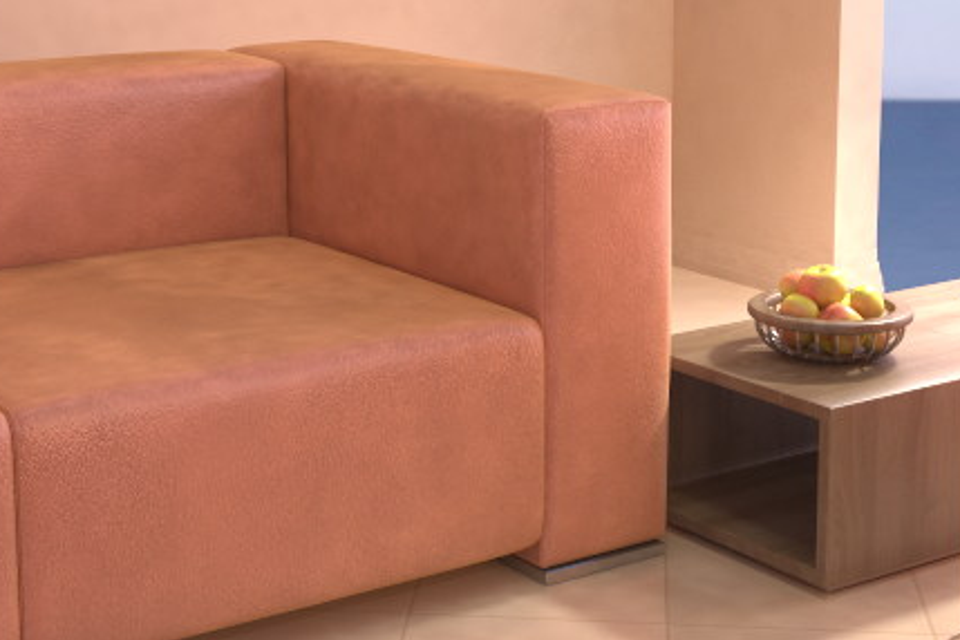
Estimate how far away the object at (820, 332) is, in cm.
287.4
